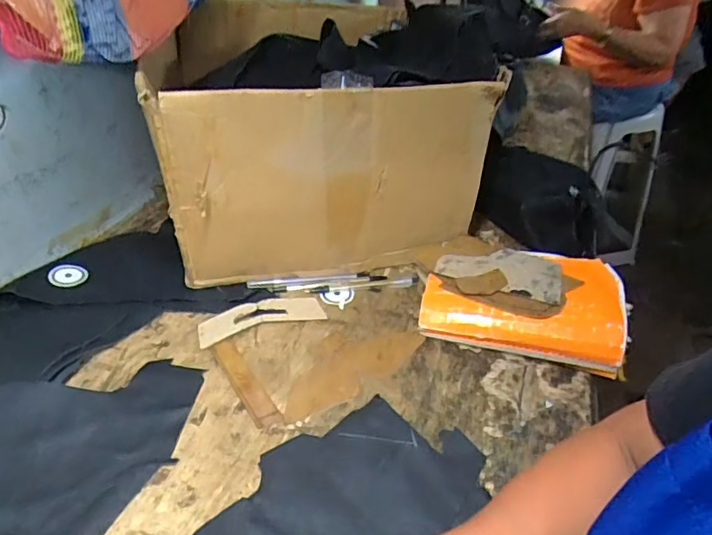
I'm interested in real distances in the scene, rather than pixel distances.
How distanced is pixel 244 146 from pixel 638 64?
123.6 cm

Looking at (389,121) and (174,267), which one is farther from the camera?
(174,267)

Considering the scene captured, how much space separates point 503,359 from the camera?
0.54 meters

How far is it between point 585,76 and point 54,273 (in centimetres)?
116.1

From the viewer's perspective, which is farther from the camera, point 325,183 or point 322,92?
point 325,183

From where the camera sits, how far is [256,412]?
0.48 m

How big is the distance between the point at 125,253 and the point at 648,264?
1677 mm

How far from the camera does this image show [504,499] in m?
0.34

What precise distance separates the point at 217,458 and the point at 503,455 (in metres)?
0.24

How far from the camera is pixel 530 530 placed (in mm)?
313

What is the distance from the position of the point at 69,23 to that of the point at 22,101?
216 millimetres

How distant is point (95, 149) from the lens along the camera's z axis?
2.171 feet

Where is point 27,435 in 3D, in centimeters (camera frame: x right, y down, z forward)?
(-27.7, 14.2, 43.6)

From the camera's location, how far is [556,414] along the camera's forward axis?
48.3 centimetres

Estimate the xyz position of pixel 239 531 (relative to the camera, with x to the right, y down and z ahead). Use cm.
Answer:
(-8.6, 19.6, 38.2)

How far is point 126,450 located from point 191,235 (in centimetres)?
22.1

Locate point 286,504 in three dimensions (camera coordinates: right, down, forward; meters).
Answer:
(-0.054, 0.182, 0.398)

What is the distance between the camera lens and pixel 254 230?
56.4 cm

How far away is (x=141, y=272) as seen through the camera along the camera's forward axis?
2.077 feet

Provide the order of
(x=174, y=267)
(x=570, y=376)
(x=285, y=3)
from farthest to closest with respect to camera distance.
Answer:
(x=285, y=3)
(x=174, y=267)
(x=570, y=376)

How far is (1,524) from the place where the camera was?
384mm

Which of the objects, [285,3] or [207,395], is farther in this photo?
[285,3]

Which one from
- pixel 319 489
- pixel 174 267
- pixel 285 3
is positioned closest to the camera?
pixel 319 489
